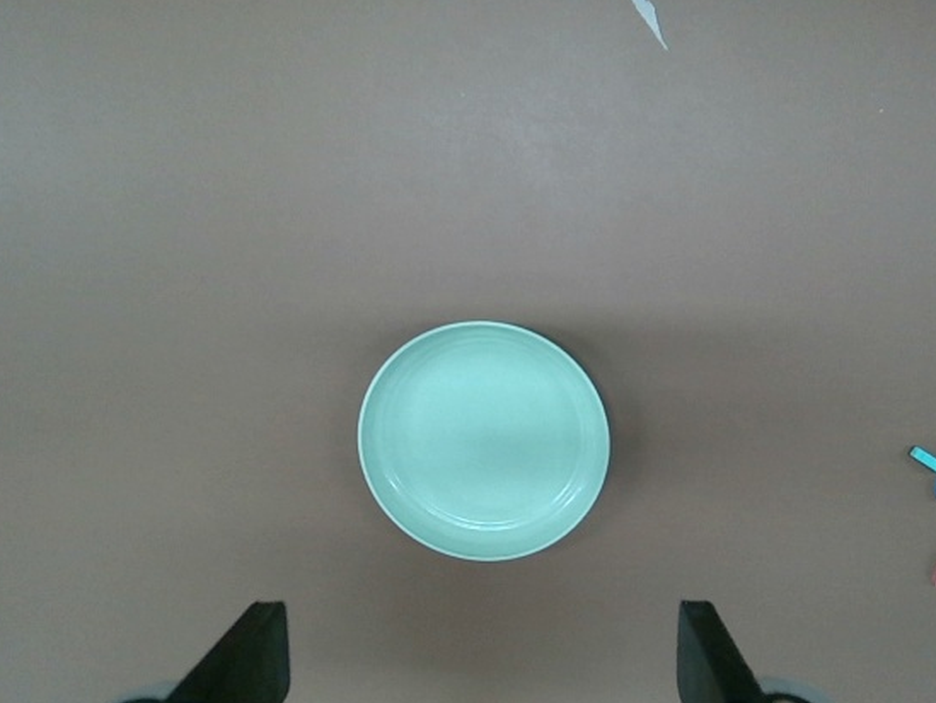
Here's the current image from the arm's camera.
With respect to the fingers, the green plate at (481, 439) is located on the left.
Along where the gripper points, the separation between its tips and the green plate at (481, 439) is 0.373 m.
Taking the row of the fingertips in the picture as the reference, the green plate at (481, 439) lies above it.
